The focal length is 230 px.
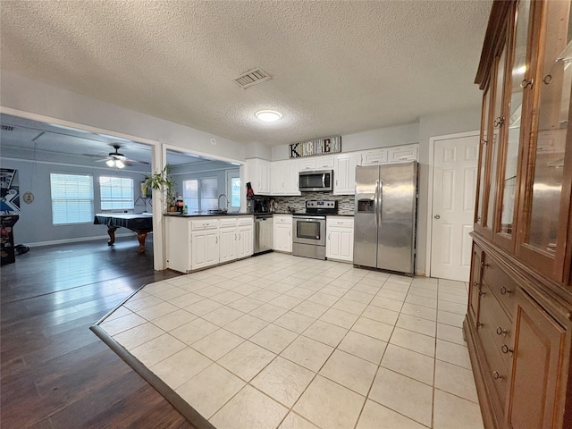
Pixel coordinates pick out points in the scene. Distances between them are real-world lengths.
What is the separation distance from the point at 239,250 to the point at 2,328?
299 cm

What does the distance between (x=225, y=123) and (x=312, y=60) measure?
2.19 m

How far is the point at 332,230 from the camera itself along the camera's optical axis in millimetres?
4523

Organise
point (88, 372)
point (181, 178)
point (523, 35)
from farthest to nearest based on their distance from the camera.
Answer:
1. point (181, 178)
2. point (88, 372)
3. point (523, 35)

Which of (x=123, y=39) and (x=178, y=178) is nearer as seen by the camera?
(x=123, y=39)

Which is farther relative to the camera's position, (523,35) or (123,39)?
(123,39)

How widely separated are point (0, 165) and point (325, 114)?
7.57 metres

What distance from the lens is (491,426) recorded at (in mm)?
1072

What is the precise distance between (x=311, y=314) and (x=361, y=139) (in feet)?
11.1

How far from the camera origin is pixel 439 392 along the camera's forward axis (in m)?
1.40

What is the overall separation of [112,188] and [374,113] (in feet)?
26.2

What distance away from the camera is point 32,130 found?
4.34m

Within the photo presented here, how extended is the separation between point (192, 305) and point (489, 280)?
2.63m

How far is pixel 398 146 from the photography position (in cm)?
404

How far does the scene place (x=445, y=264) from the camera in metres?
3.50

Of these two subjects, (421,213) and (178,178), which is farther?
(178,178)

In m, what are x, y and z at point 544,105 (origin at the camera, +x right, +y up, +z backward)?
(0.97, 0.41, -0.87)

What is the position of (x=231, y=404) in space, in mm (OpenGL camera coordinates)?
(-314, -1083, -1317)

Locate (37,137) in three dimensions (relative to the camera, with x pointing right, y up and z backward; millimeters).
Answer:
(-5170, 1606, -4797)

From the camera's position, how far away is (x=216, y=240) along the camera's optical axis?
4.10 meters

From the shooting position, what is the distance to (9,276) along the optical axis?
11.2ft

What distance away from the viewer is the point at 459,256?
3.38 m

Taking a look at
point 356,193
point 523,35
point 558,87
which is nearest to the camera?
point 558,87
